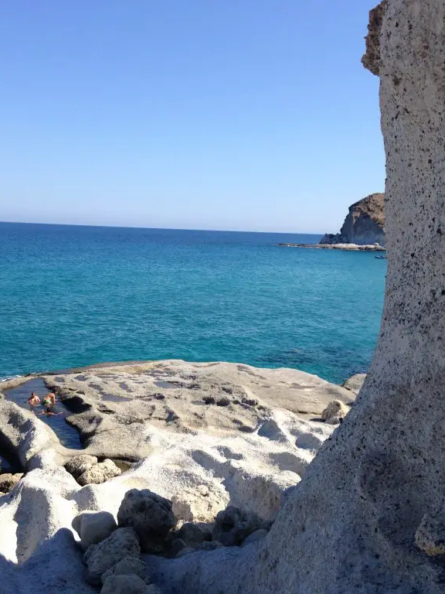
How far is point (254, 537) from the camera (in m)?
4.67
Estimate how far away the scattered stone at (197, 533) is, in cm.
523.0
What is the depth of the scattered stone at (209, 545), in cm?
482.0
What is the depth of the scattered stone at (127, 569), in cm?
426.2
